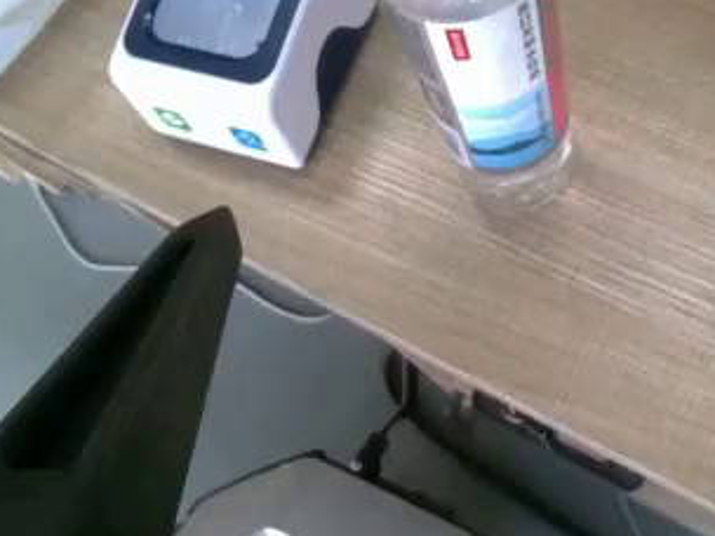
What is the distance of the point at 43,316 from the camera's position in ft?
4.298

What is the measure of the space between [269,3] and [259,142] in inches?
2.64

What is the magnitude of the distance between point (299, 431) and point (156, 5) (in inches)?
31.25

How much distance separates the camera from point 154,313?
3.99 inches

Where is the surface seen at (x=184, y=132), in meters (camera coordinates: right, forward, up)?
(-0.090, 0.428, 0.072)

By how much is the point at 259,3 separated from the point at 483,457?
2.550 feet

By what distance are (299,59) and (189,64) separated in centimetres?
5.4

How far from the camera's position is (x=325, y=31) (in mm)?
386

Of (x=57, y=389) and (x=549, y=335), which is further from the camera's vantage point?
(x=549, y=335)

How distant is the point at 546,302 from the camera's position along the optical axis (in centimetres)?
35.2

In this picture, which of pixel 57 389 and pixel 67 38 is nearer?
pixel 57 389

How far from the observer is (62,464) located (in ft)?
0.276

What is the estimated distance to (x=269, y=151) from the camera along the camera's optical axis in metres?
0.402

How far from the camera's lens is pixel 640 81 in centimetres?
37.5

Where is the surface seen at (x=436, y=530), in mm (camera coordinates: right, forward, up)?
(83, 799, -273)

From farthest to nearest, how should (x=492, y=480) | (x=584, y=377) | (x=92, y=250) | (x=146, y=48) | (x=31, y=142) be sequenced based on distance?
(x=92, y=250), (x=492, y=480), (x=31, y=142), (x=146, y=48), (x=584, y=377)

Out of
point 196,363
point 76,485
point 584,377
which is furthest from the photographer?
point 584,377

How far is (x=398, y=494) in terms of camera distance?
2.801ft

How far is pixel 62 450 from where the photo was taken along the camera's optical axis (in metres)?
0.085

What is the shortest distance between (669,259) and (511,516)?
2.390ft

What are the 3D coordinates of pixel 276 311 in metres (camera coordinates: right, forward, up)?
(-0.117, 1.186, -0.065)

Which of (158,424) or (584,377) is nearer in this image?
(158,424)

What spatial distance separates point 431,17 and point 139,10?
0.217 meters
